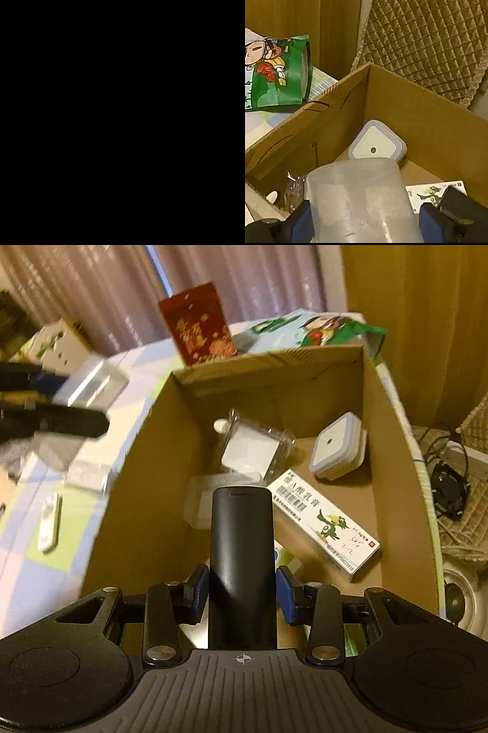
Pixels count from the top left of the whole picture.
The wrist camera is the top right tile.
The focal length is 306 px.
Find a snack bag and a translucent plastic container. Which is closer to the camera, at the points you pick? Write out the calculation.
Snack bag: at (245, 78), depth: about 44.5 cm
Translucent plastic container: at (368, 225), depth: about 12.8 cm
Comparison: 12.8 < 44.5
Answer: translucent plastic container
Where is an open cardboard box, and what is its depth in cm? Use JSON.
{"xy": [458, 135], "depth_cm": 35.0}
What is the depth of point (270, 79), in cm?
44.5
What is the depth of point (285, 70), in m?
0.445
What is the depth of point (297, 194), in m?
0.320
